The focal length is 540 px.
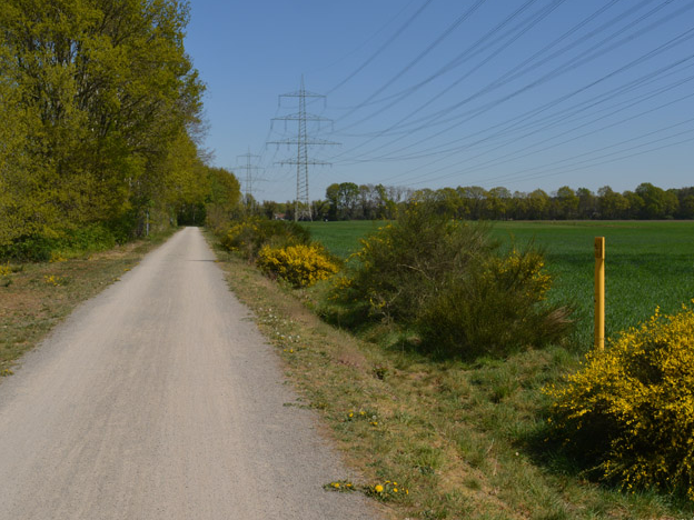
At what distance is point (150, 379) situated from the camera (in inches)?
275

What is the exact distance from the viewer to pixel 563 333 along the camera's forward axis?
9239 mm

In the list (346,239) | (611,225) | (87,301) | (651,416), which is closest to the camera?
(651,416)

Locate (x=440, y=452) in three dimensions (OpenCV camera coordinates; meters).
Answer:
(0.89, 1.82, 5.08)

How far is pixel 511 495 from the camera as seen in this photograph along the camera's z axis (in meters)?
4.39

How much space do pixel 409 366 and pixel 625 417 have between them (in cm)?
451

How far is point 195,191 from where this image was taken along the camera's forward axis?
1593 inches

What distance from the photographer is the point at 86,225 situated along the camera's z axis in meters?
25.3

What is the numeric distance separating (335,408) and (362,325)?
19.8 feet

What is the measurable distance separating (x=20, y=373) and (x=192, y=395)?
2544 millimetres

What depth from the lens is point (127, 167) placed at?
24527 mm

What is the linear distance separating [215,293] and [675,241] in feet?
127

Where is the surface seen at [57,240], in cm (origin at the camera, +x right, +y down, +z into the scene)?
(-1251, -84, 2325)

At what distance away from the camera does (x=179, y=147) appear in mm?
33924

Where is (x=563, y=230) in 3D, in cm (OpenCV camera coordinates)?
(2584, -351, 6400)

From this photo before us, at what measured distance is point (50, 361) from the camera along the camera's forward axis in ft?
25.2

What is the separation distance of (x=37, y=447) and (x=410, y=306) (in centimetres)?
773

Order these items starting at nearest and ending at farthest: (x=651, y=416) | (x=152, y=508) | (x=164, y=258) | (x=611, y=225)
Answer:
1. (x=152, y=508)
2. (x=651, y=416)
3. (x=164, y=258)
4. (x=611, y=225)

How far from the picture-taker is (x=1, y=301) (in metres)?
12.6

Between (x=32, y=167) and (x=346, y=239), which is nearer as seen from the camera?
(x=32, y=167)

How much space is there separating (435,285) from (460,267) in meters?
0.70

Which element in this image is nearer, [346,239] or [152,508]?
[152,508]

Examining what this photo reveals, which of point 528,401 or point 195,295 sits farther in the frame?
point 195,295
